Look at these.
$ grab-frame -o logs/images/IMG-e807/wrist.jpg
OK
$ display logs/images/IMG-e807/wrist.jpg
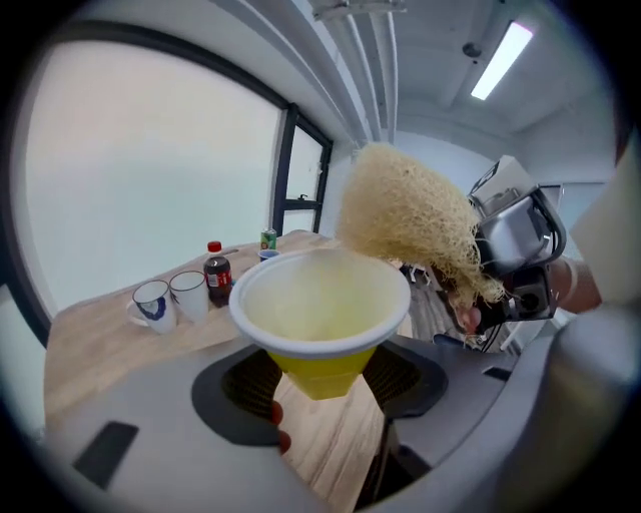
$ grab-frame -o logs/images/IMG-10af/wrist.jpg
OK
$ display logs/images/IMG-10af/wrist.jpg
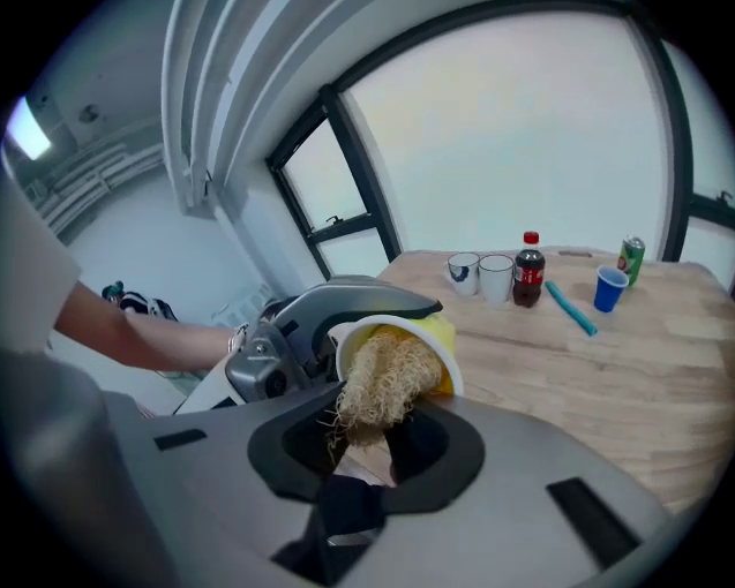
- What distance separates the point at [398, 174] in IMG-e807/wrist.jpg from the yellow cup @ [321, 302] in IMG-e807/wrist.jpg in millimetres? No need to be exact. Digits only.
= 78
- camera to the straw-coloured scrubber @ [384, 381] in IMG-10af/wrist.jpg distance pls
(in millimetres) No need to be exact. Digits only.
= 83
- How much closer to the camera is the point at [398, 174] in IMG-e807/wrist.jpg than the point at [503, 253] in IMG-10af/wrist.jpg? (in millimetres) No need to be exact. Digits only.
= 449
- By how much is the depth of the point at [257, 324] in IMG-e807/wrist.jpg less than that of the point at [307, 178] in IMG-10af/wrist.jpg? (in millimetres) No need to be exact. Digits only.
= 1152
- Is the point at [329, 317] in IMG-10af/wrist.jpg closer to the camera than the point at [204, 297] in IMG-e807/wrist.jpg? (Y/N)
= Y.
